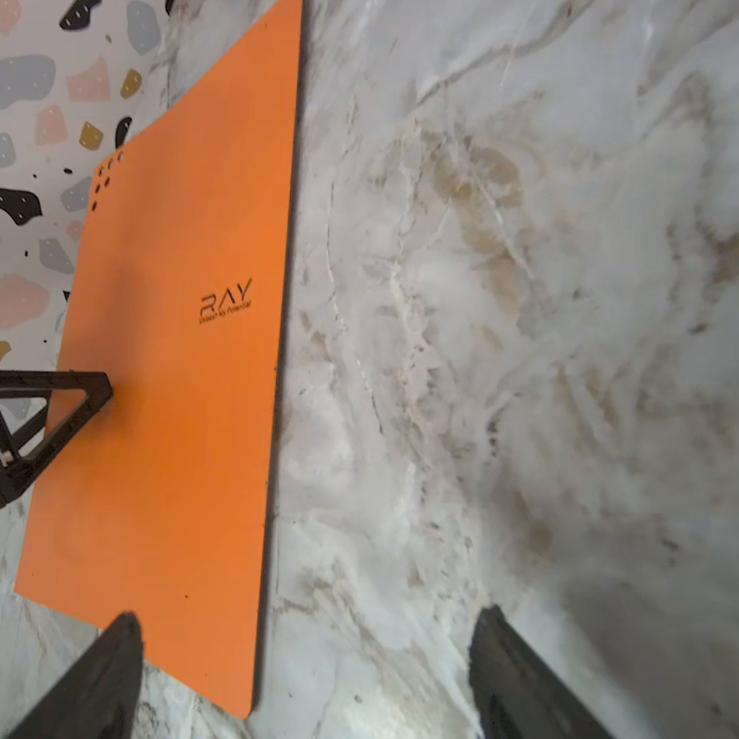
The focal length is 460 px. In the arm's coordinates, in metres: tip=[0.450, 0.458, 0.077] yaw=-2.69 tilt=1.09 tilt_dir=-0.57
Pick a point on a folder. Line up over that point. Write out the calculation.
Folder: pixel (186, 406)
Where the gripper would land: (421, 619)
Gap right in the image ≈ -0.118 m
Gap up in the image ≈ 0.083 m
Image right, in the arm's axes = (cos(yaw), sin(yaw)) = (cos(-2.69), sin(-2.69)) = (-0.900, -0.436)
Image up, in the arm's axes = (-sin(yaw), cos(yaw)) = (0.436, -0.900)
Move = gap right × image right + gap up × image up = -0.118 × (-0.900, -0.436) + 0.083 × (0.436, -0.900) = (0.142, -0.023) m
New position = tip + move = (0.450, 0.458) + (0.142, -0.023) = (0.592, 0.435) m
Distance to move = √(0.142² + (-0.023)²) = 0.144 m
Lined up before the move (within 0.02 m)? 0.144 ≥ 0.02, so no
